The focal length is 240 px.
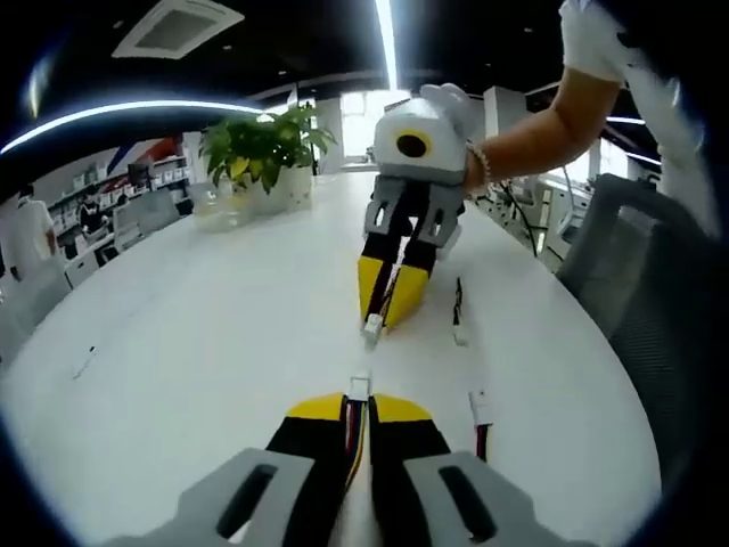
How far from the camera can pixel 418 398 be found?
5.29 inches

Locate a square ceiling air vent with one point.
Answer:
[177,26]

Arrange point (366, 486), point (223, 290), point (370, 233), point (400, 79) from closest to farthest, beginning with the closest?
point (366, 486) → point (370, 233) → point (223, 290) → point (400, 79)

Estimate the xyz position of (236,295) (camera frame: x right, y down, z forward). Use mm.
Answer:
(-147, 15, 252)

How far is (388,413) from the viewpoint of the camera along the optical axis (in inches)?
3.35

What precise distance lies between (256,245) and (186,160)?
601.2 cm

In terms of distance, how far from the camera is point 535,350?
0.15m

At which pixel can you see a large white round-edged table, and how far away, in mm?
[204,331], 199 mm

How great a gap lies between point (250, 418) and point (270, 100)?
20.957 ft

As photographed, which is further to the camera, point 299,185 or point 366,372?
point 299,185

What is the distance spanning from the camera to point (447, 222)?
7.10 inches

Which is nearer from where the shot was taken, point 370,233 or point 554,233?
point 370,233

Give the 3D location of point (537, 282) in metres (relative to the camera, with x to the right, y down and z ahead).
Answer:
(0.213, -0.001, 0.237)

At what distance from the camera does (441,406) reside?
12.7 cm

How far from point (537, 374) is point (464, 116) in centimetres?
20.1

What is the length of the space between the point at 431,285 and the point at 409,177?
114 mm

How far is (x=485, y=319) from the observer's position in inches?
7.55

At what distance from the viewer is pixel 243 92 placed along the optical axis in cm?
360.6

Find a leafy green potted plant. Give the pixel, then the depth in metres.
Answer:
(259, 154), 0.497 metres

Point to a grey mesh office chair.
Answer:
(637, 274)

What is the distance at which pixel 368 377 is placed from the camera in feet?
0.45
